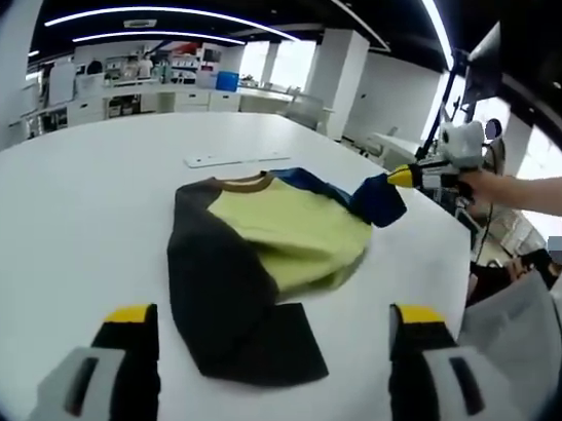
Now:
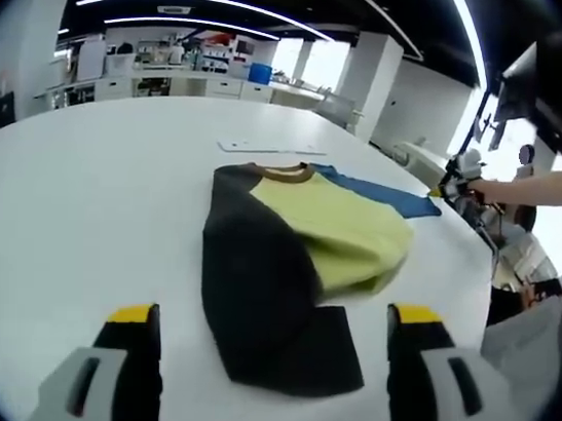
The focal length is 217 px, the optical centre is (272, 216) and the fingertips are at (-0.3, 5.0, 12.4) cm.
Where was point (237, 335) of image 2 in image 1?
[202, 335]
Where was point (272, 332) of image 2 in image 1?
[232, 330]
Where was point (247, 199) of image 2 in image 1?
[204, 215]
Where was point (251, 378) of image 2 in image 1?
[218, 372]
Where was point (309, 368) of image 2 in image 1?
[270, 359]
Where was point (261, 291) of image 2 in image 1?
[220, 295]
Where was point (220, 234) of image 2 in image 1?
[182, 250]
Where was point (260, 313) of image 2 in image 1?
[220, 315]
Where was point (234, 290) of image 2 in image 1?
[196, 297]
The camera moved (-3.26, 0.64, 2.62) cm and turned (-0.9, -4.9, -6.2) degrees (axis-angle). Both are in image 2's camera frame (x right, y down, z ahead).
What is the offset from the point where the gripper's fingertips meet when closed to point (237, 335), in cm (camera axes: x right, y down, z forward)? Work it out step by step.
In image 1: (202, 335)
Lens distortion: too large to triangulate
Depth by eye: about 14.1 cm
Right of the camera: about -2.6 cm
Down from the camera: about 8.8 cm
From the fingertips = (right, down, depth) - fingertips = (-2.6, 8.8, 14.1) - (-0.3, 5.0, 12.4) = (-2.3, 3.8, 1.7) cm
Would the fingertips close on that exact spot? no
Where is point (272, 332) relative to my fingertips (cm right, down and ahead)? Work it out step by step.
In image 1: (232, 330)
Lens distortion: too large to triangulate
Depth by eye: about 15.1 cm
Right of the camera: about 0.0 cm
Down from the camera: about 9.0 cm
From the fingertips = (right, down, depth) - fingertips = (0.0, 9.0, 15.1) - (-0.3, 5.0, 12.4) = (0.3, 4.0, 2.7) cm
Would the fingertips close on that exact spot? no
